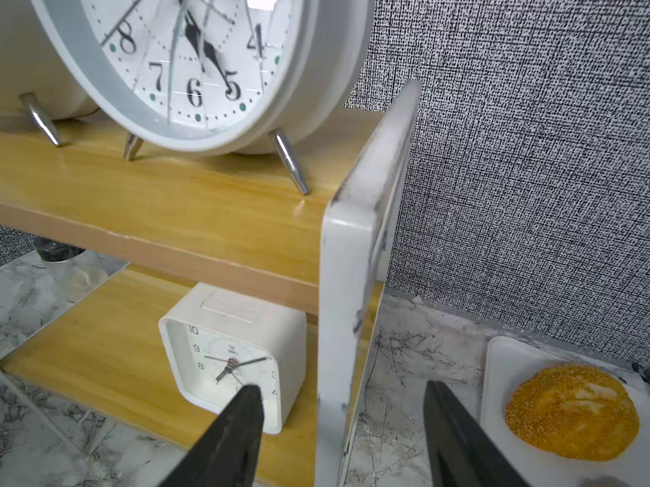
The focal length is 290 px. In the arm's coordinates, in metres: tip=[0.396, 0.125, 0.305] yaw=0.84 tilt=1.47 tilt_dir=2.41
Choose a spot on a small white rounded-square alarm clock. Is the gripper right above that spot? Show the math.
Small white rounded-square alarm clock: at (232, 337)
Going straight down, the gripper lands at: (345, 401)
Error right in the picture ≈ -0.063 m
Error up in the picture ≈ 0.057 m
Picture right, in the arm's axes = (cos(yaw), sin(yaw)) = (cos(0.84), sin(0.84)) = (0.667, 0.745)
Picture up, in the arm's axes = (-sin(yaw), cos(yaw)) = (-0.745, 0.667)
Move = error right × picture right + error up × picture up = -0.063 × (0.667, 0.745) + 0.057 × (-0.745, 0.667) = (-0.084, -0.009) m
Goal = tip + move = (0.396, 0.125) + (-0.084, -0.009) = (0.312, 0.116) m
Length of the move = √((-0.084)² + (-0.009)²) = 0.084 m
Lined up (within 0.02 m)? 0.084 ≥ 0.02, so no
